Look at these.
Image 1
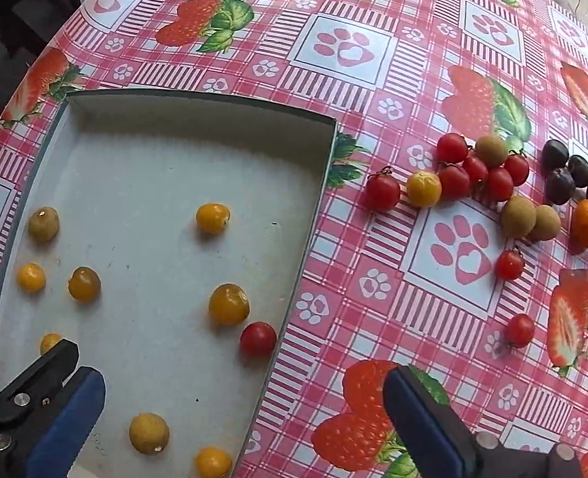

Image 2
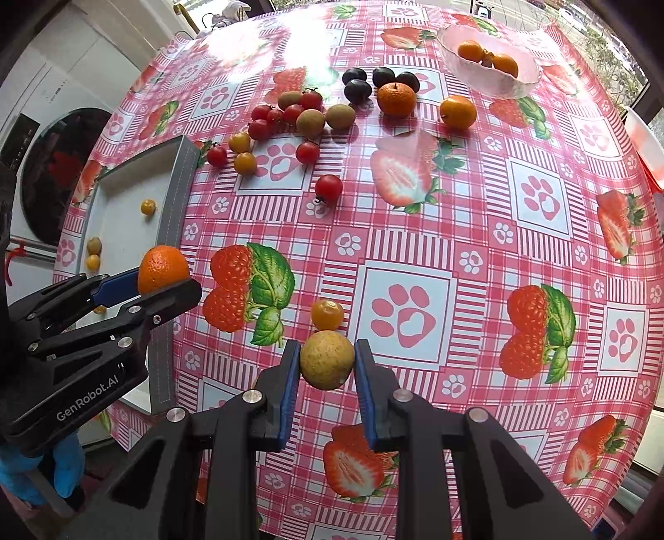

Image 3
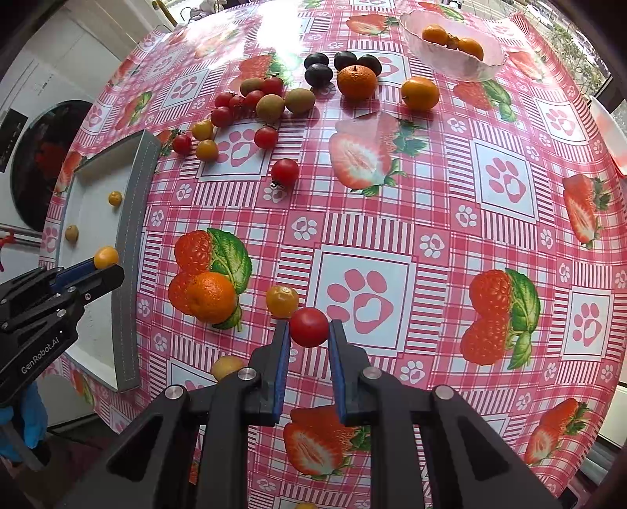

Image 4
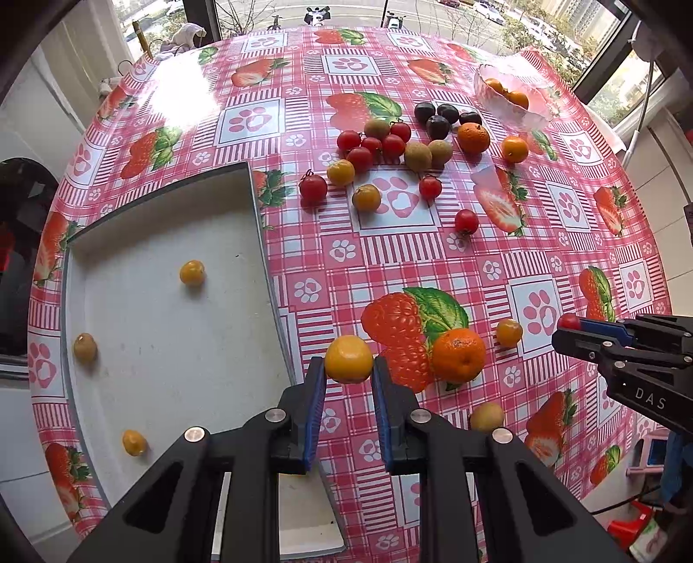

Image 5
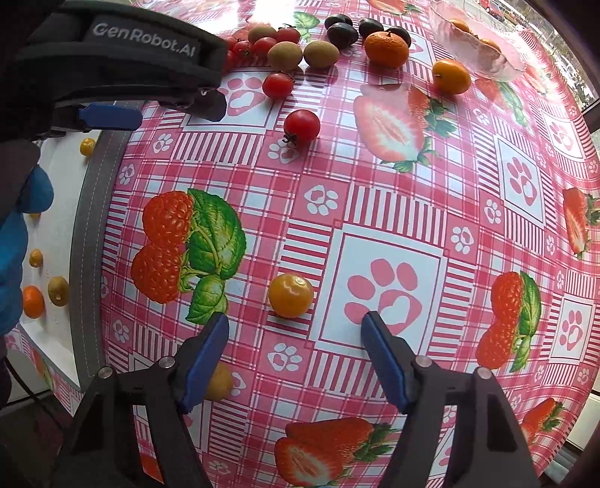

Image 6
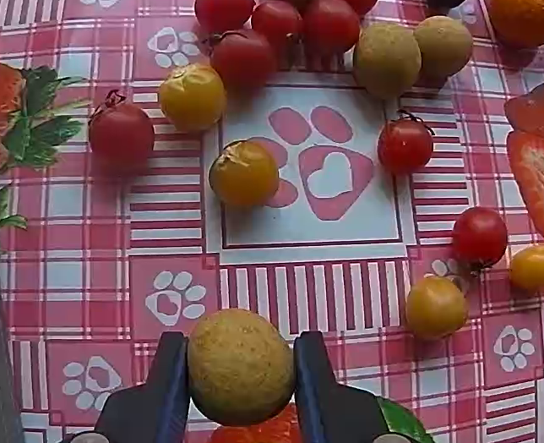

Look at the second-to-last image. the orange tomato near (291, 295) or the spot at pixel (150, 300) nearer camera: orange tomato near (291, 295)
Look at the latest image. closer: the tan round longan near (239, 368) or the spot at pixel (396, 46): tan round longan near (239, 368)
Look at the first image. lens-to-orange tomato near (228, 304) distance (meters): 0.184
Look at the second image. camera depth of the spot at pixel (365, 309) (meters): 0.187
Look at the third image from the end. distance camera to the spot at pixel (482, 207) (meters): 0.230
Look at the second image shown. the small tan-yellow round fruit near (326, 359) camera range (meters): 0.104
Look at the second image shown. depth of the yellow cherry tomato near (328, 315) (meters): 0.173
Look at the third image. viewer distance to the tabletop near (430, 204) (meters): 0.167
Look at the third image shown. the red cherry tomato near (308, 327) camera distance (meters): 0.111
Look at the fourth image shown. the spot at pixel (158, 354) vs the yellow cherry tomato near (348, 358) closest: yellow cherry tomato near (348, 358)
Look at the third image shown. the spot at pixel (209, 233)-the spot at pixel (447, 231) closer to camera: spot at pixel (447, 231)
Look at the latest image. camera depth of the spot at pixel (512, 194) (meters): 0.204
